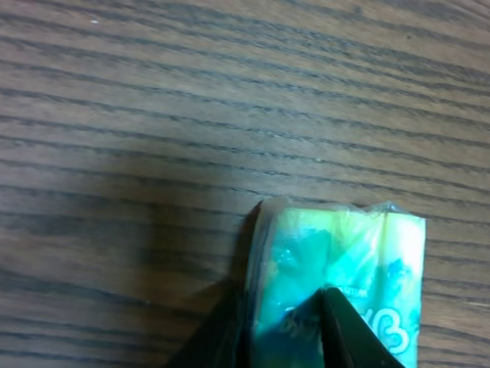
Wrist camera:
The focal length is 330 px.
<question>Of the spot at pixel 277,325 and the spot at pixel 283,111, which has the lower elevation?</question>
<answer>the spot at pixel 283,111</answer>
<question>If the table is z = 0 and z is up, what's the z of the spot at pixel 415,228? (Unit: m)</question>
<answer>0.024 meters</answer>
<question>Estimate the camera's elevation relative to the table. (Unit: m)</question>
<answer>0.108 meters</answer>
